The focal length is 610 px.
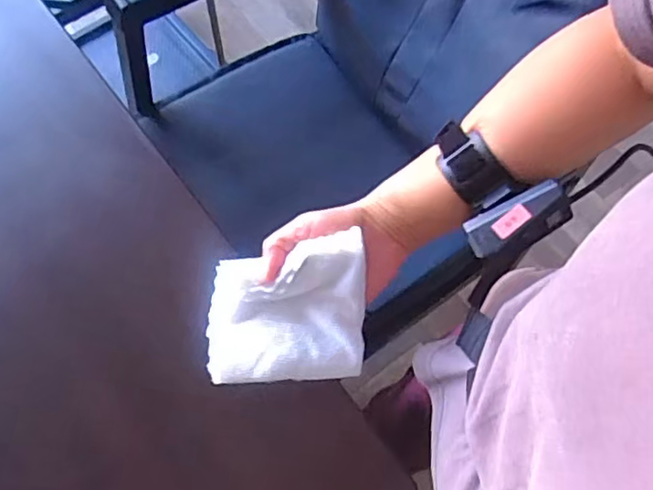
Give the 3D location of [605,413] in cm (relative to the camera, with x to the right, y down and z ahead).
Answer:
(10.5, 6.3, 22.8)

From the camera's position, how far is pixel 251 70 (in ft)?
3.256

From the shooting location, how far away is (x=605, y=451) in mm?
229

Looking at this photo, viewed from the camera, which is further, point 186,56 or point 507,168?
point 186,56

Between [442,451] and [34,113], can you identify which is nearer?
[442,451]

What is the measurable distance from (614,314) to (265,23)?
1.555 meters

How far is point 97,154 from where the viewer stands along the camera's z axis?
1.987 feet

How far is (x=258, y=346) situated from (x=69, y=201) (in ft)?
0.900

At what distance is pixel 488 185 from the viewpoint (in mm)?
423

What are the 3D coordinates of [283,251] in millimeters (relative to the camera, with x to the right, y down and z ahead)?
(-31, 5, 447)

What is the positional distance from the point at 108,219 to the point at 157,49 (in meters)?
0.985

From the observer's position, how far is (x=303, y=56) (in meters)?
1.005

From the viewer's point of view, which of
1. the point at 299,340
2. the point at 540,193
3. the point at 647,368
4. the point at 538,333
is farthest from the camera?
the point at 299,340

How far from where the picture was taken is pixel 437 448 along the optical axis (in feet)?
1.428

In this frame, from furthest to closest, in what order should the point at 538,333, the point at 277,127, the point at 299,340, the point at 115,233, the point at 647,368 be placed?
the point at 277,127 → the point at 115,233 → the point at 299,340 → the point at 538,333 → the point at 647,368

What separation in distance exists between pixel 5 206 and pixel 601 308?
551 millimetres

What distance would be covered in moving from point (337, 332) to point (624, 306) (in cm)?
25.8

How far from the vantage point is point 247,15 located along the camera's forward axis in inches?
63.32

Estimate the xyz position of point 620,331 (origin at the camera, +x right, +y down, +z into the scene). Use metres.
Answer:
(0.110, 0.032, 0.227)

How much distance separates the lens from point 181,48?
147.3cm

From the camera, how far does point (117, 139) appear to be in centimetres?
60.7

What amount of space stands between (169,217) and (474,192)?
304 millimetres

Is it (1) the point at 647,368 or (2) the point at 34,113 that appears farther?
(2) the point at 34,113
